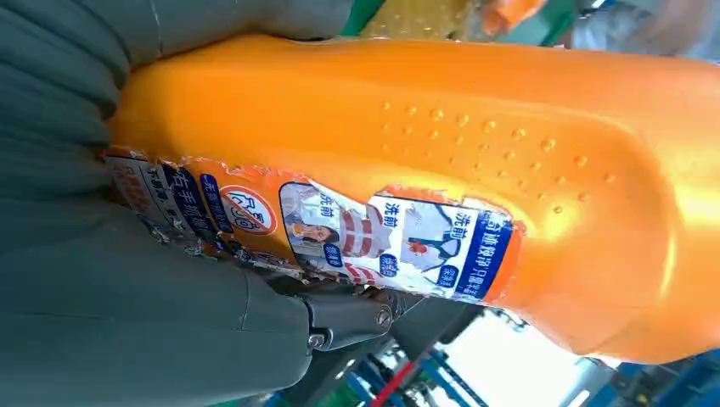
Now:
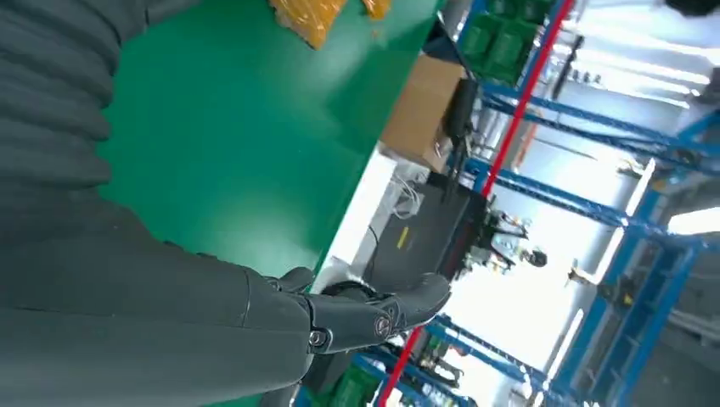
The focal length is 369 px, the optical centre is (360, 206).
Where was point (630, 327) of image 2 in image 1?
out of view
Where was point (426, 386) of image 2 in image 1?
out of view
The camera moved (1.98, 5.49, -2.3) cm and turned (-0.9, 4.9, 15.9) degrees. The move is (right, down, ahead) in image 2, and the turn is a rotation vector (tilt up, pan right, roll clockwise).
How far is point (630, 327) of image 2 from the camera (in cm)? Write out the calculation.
Match in image 1: out of view, so can't triangulate
Depth by eye ≈ 247.0 cm
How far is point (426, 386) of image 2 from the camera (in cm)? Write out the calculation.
Match in image 1: out of view, so can't triangulate
Depth by eye ≈ 304.9 cm
